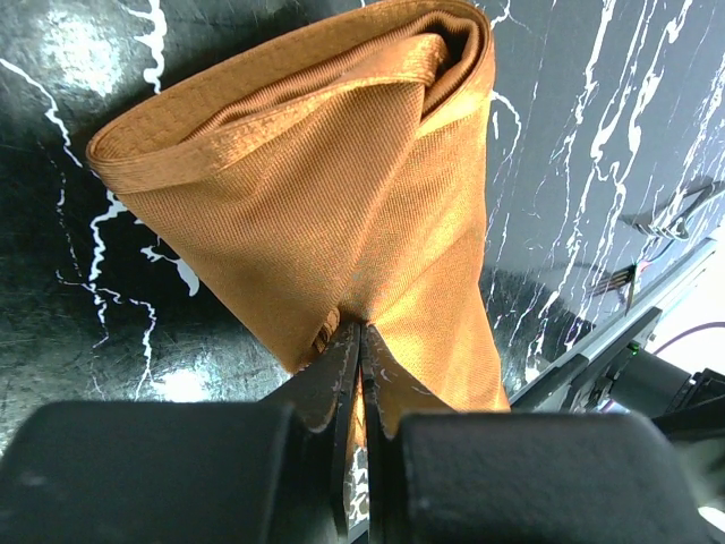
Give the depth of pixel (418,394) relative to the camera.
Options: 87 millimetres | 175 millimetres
87 millimetres

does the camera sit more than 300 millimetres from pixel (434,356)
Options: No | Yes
No

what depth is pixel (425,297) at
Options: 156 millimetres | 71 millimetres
156 millimetres

